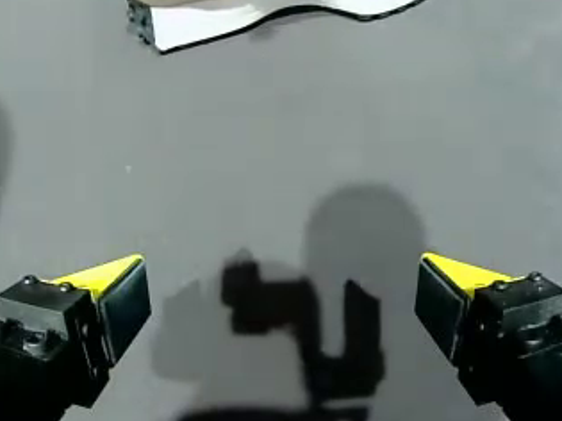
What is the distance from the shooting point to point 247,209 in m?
0.23

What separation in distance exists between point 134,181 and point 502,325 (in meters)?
0.23

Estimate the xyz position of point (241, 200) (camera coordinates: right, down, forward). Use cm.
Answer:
(-2.4, -0.6, 23.3)

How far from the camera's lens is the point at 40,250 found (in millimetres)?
233

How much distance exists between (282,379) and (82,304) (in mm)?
163

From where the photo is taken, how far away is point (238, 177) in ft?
0.77

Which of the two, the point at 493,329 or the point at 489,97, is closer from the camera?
the point at 493,329

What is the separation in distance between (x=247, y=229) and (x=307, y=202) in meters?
0.04

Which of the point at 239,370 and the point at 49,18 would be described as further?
the point at 49,18

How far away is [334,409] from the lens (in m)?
0.21

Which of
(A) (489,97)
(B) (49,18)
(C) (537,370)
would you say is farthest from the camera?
(B) (49,18)

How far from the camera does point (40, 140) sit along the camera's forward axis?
0.807 feet

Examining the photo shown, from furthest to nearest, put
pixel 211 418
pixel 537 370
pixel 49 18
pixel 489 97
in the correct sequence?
pixel 49 18 > pixel 489 97 > pixel 211 418 > pixel 537 370

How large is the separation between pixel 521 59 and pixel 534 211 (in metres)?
0.12

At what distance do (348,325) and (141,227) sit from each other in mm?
141

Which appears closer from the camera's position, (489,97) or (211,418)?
(211,418)

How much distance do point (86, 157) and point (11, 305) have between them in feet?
0.65

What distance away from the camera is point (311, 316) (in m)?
0.22

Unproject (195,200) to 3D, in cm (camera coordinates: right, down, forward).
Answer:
(-5.4, -0.5, 23.4)

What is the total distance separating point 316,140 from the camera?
0.24 metres

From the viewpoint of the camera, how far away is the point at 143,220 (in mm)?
234

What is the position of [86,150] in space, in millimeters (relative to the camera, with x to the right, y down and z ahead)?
(-139, -37, 243)

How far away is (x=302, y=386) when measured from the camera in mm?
214
